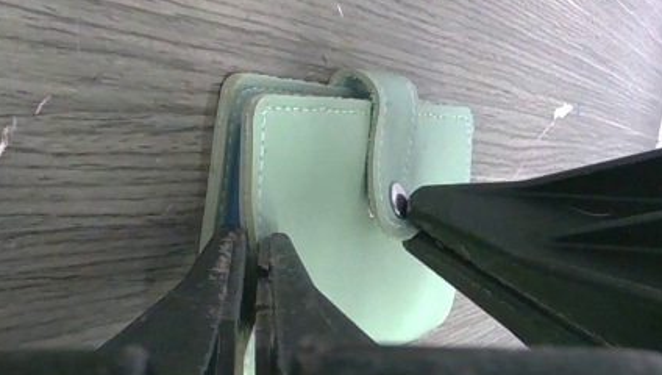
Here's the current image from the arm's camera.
How far into the scene is point 654,296, counting from the camera?
Answer: 12.5 cm
Depth to point 5,180, please.
Answer: 10.6 cm
Check if point 495,285 is closer to camera than point 7,196. Return a boolean.
Answer: False
Estimate the distance between the camera and point 49,305.
Answer: 11.8 cm
